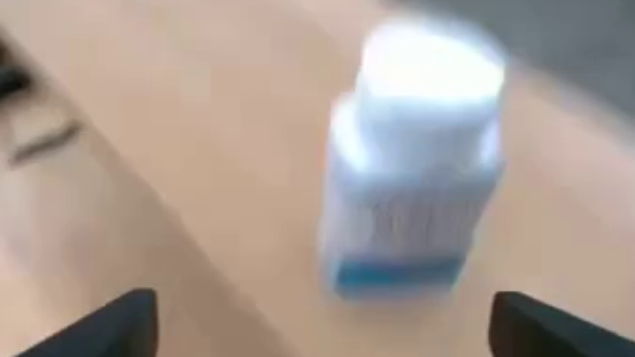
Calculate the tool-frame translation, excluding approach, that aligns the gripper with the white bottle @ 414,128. Go 2.9 cm to the right and 2.2 cm up.
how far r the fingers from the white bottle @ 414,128 Estimated at 7.8 cm.
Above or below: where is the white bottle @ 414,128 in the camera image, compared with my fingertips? The white bottle @ 414,128 appears above the fingertips in the camera image.
